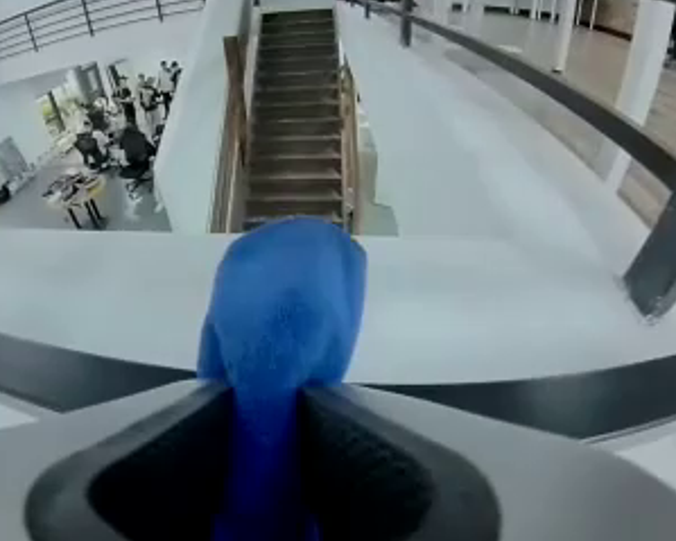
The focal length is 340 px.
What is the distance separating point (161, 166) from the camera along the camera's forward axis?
2118mm

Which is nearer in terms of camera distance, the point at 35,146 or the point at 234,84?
the point at 234,84

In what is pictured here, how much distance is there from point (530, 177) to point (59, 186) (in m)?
5.809

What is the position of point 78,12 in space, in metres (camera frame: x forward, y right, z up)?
(3.971, -4.639, 4.694)

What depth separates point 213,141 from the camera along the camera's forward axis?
304.5cm

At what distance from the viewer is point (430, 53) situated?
4.032 ft

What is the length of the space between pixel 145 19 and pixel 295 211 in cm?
460.1

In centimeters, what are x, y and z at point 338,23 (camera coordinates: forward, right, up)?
(432.8, 14.1, 363.9)

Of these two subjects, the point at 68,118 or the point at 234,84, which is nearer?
the point at 234,84

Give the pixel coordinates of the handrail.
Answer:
(600,394)

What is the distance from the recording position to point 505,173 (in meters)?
0.564

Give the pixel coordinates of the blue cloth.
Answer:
(281, 313)

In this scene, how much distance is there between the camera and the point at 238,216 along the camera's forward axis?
3.824 metres

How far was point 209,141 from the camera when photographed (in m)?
2.936

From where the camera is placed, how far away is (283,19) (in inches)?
174.18

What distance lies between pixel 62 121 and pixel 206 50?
8235 millimetres

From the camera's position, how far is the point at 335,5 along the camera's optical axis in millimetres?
4440

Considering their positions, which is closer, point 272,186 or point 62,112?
point 272,186

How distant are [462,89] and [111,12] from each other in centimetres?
673.7
